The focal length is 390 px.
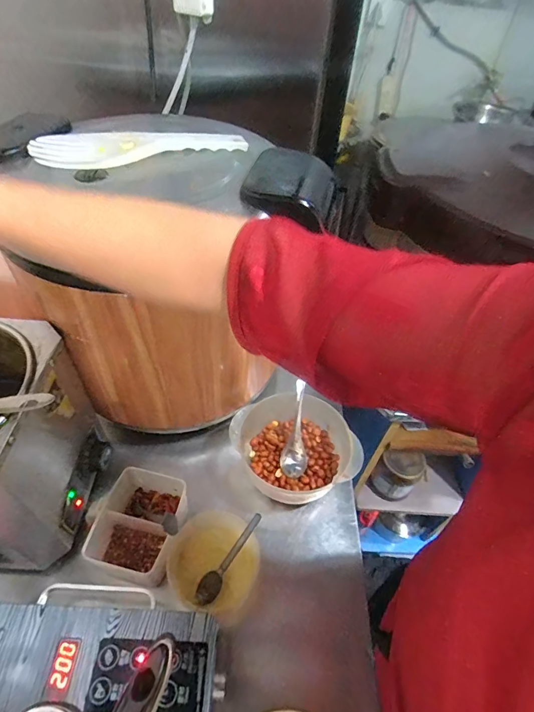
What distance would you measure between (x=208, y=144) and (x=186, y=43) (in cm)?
26.9

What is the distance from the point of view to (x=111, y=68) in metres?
0.68

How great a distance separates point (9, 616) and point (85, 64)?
839mm

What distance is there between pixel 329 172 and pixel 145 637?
0.57 m

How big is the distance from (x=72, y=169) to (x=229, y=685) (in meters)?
0.61

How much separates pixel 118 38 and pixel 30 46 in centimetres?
15.3

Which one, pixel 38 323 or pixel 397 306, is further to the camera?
pixel 38 323

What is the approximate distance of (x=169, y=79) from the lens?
2.197ft

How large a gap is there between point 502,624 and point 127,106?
2.912 ft

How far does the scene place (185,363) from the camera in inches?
19.03

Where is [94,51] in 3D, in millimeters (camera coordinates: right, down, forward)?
(-296, -524, 670)

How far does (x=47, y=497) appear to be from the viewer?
560mm

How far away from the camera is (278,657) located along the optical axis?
0.48 meters

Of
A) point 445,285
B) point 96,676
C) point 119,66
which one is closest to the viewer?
point 445,285

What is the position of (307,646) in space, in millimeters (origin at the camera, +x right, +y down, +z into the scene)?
(51, 363, 486)

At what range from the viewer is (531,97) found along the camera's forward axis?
205.7 centimetres

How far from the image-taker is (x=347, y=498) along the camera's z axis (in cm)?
59.0

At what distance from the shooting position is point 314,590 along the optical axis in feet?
1.68

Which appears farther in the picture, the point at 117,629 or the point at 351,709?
the point at 351,709

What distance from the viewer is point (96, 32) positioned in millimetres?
649

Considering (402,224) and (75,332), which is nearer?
(75,332)

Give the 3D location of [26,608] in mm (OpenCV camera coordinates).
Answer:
(-262, 275, 425)

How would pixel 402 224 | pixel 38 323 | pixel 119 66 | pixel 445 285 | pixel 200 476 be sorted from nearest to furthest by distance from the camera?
pixel 445 285 < pixel 38 323 < pixel 402 224 < pixel 200 476 < pixel 119 66
